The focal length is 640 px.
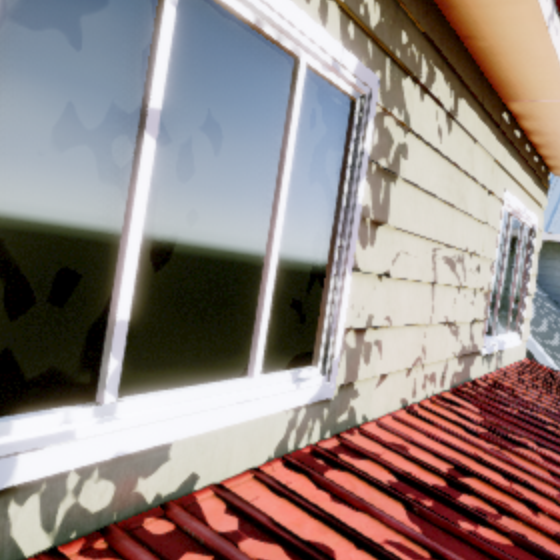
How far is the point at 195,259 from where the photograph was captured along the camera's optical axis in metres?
1.91

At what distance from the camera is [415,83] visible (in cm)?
322

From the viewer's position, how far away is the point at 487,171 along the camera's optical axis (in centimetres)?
479

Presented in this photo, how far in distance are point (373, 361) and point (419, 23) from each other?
1673 millimetres

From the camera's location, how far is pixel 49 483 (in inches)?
57.9

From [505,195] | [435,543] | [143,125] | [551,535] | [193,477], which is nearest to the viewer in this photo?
[143,125]

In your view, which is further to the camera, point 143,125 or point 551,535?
point 551,535

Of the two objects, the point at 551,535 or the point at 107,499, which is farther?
the point at 551,535

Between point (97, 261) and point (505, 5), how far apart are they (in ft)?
8.82

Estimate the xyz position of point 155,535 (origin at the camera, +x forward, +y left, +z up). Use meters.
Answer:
(1.70, 0.33, -0.66)

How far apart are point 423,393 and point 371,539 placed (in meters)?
2.08

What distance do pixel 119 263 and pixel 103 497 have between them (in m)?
0.59

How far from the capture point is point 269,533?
1.92m

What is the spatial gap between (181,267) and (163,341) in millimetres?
219

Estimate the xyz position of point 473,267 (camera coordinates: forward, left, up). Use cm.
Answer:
(482, -141, 12)

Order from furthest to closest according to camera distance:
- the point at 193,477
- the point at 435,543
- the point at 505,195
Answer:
the point at 505,195
the point at 435,543
the point at 193,477

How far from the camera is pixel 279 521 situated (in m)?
2.01

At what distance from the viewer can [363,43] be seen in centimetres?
260

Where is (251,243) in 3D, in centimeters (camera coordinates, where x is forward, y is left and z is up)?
(217, 10, 13)

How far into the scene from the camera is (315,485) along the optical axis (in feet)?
7.71

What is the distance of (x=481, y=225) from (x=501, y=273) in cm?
127

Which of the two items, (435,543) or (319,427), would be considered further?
(319,427)

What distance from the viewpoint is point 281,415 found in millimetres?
2447
